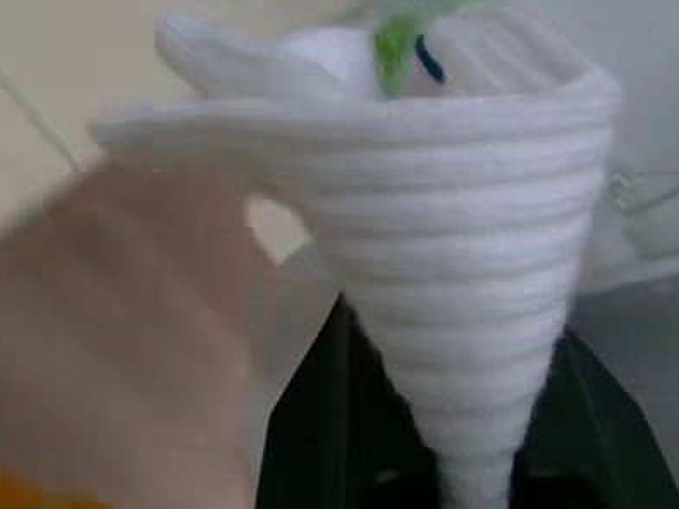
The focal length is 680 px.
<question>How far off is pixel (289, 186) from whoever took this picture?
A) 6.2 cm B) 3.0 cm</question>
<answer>A</answer>
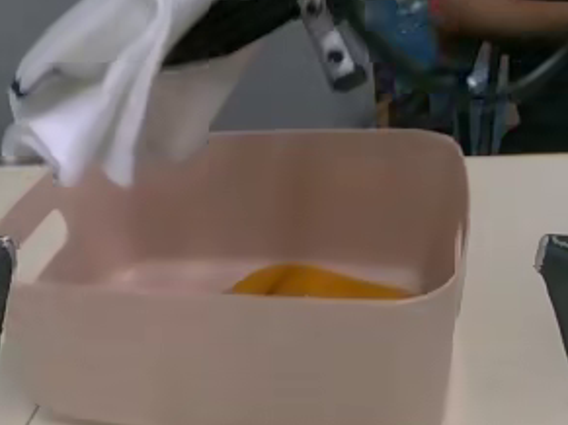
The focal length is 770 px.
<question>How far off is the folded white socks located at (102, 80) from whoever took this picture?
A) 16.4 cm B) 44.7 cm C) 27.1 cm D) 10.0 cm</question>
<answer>C</answer>
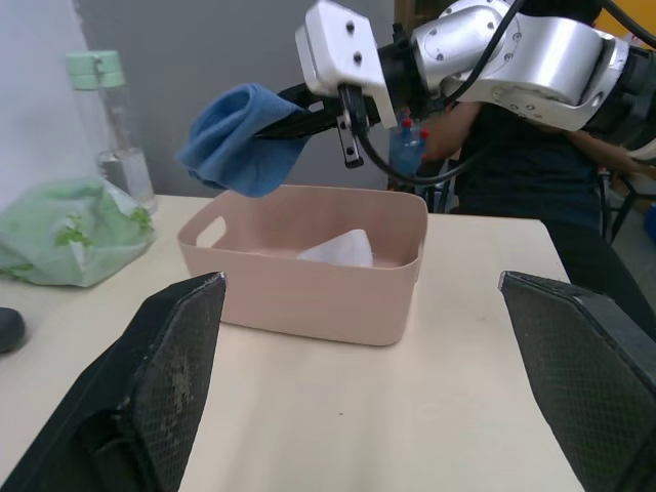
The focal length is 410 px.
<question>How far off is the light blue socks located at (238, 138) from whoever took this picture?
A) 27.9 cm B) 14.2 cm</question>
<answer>A</answer>
